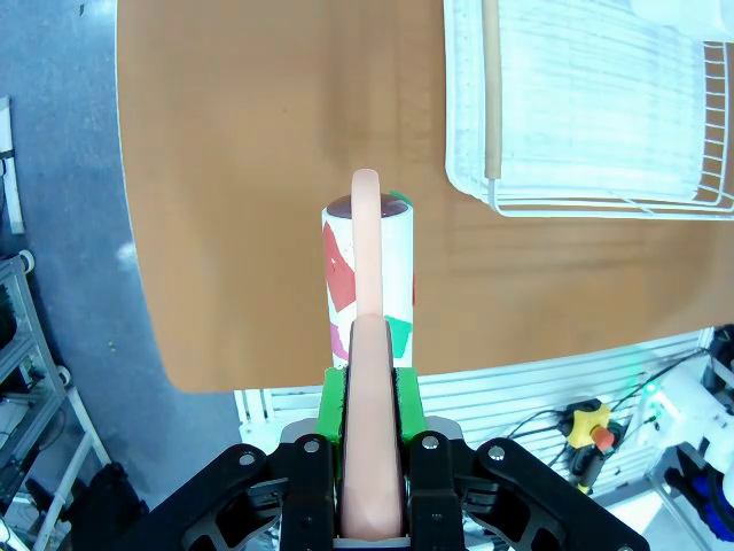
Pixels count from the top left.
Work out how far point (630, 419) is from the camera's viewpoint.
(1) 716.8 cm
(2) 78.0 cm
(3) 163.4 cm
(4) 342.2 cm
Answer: 2
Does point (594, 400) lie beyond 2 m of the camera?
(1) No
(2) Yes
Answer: 1
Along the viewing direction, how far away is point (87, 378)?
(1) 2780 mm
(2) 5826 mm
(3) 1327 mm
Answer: 3
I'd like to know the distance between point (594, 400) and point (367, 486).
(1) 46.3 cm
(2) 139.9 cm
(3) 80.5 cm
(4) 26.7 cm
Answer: 3
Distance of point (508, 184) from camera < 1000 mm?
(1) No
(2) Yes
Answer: 2
